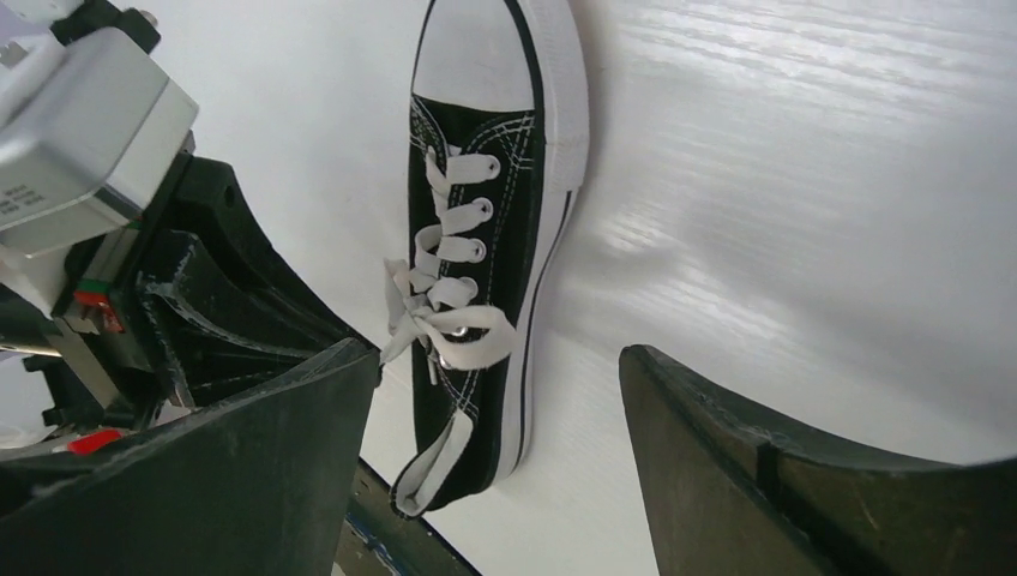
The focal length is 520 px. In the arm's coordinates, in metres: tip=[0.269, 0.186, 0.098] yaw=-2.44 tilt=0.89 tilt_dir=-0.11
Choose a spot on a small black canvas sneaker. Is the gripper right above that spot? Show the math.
Small black canvas sneaker: at (499, 108)
Where the gripper would land: (637, 285)
Gap right in the picture ≈ -0.039 m
Gap up in the picture ≈ 0.070 m
Picture right, in the arm's axes = (cos(yaw), sin(yaw)) = (cos(-2.44), sin(-2.44)) = (-0.764, -0.645)
Picture up, in the arm's axes = (-sin(yaw), cos(yaw)) = (0.645, -0.764)
Move = gap right × picture right + gap up × picture up = -0.039 × (-0.764, -0.645) + 0.070 × (0.645, -0.764) = (0.075, -0.028) m
Goal = tip + move = (0.269, 0.186) + (0.075, -0.028) = (0.344, 0.158) m
Distance to move = √(0.075² + (-0.028)²) = 0.080 m
Lined up (within 0.02 m)? 0.080 ≥ 0.02, so no
